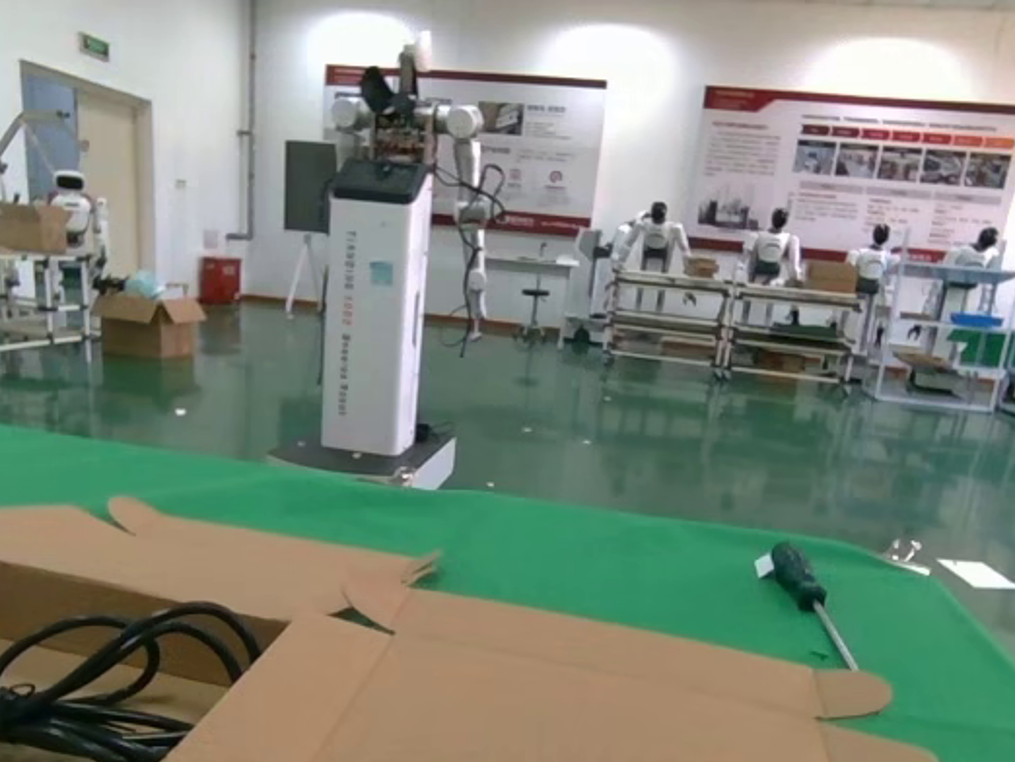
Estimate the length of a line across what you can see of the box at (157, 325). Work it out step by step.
Real size ≈ 62.3 cm
Endpoints: (102, 325), (197, 325)
Size in pixels = 197 - 102 = 95 px
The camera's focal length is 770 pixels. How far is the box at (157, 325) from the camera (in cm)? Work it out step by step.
Depth = focal length · real size / size in pixels = 770 · 62.3 / 95 = 505.0 cm
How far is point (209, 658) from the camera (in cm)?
45.5
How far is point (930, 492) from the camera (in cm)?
378.7
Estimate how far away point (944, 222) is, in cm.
600.4
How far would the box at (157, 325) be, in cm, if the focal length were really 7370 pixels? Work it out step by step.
Depth = focal length · real size / size in pixels = 7370 · 62.3 / 95 = 4833.2 cm
